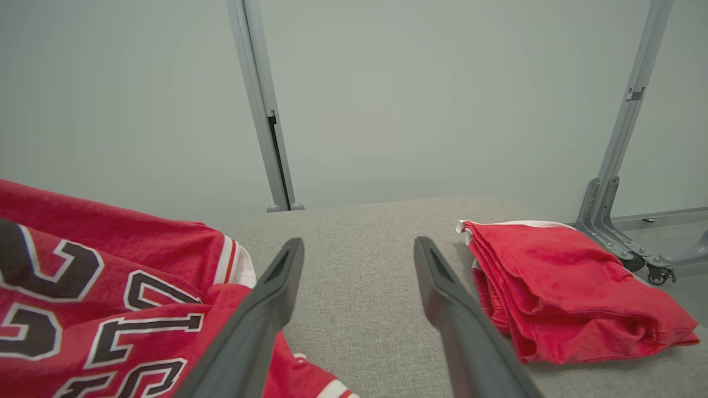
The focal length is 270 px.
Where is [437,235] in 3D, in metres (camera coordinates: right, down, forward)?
(0.115, 0.019, 0.375)

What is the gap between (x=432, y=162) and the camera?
822 mm

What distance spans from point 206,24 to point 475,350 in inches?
33.07

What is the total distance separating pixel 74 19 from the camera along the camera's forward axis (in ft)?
1.961

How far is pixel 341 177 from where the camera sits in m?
0.826

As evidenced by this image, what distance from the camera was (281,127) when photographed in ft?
2.462

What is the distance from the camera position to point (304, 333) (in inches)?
9.47

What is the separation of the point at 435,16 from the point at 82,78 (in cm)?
89.7

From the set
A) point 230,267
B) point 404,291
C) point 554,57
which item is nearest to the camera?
point 230,267

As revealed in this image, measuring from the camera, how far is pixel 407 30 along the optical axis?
25.94 inches

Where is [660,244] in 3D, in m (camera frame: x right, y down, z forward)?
(1.087, 0.079, 0.918)

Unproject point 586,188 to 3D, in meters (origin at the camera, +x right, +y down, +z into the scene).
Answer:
(0.781, -0.112, 0.896)

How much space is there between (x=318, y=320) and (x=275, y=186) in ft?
2.120

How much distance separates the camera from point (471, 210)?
0.449 m

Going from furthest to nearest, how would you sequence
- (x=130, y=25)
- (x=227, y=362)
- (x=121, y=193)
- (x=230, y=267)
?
1. (x=121, y=193)
2. (x=130, y=25)
3. (x=230, y=267)
4. (x=227, y=362)

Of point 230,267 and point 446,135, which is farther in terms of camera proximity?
point 446,135

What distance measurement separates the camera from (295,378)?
0.519 feet

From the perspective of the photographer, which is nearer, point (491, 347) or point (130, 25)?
point (491, 347)

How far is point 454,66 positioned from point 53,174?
1.183 m

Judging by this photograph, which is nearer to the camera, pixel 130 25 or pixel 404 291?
pixel 404 291

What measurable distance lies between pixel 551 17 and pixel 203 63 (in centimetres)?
88.0

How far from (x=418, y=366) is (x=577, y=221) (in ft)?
3.465

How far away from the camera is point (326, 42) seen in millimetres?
660
